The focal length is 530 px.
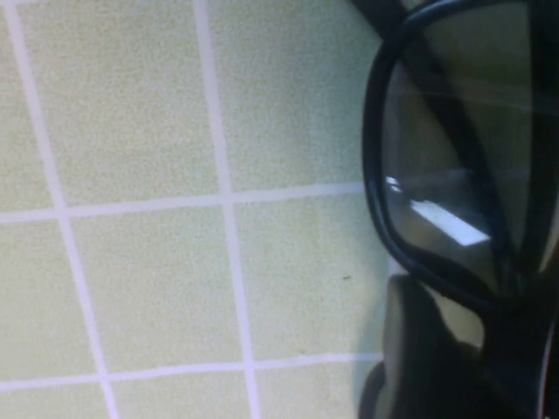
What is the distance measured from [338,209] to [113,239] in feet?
0.19

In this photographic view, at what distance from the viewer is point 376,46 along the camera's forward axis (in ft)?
0.38

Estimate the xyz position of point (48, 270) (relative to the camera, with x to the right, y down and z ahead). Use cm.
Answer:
(-5.9, 1.3, 13.7)

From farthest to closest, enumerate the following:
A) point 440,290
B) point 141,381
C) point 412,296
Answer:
point 141,381, point 440,290, point 412,296

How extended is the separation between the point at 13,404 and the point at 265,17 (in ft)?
0.41

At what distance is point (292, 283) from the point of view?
0.14 meters

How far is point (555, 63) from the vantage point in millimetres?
116

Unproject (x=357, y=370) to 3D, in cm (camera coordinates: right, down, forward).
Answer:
(2.2, 4.2, 14.8)

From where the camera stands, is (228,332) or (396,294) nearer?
(396,294)

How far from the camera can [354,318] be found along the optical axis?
14.2 cm

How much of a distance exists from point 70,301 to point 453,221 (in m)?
0.10

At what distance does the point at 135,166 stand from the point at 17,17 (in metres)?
0.04

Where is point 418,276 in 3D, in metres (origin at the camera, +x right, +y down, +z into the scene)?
(0.034, 0.013, 0.129)

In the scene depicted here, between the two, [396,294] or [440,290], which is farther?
[440,290]

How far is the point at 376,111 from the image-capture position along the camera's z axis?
11.9 cm

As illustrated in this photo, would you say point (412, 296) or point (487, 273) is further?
point (487, 273)

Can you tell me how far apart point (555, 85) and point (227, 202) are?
7.9 cm

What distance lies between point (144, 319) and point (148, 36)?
0.235 ft

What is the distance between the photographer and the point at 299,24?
4.54 inches

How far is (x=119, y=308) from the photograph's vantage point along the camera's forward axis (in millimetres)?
141

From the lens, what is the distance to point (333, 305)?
140 mm

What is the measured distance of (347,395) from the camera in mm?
151

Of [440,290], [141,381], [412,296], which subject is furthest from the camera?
[141,381]
